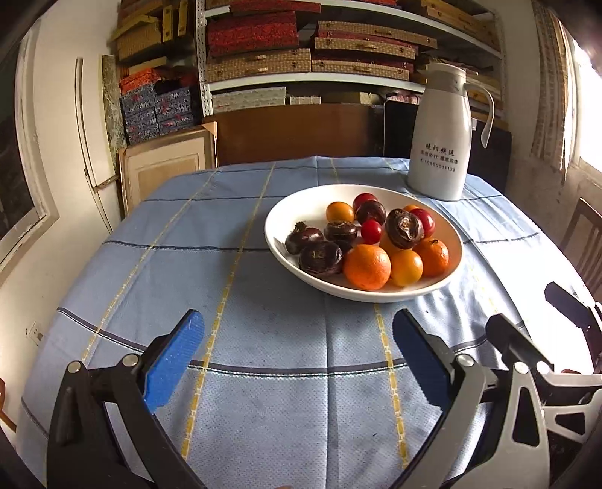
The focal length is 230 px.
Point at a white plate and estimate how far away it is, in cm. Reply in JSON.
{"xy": [308, 204], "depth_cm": 35.6}
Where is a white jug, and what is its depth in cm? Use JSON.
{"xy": [440, 155], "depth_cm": 37.4}
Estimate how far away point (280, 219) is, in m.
0.310
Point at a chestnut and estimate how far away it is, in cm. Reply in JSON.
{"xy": [301, 235], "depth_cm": 24.5}
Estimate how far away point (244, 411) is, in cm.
14.1
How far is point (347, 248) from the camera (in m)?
0.243
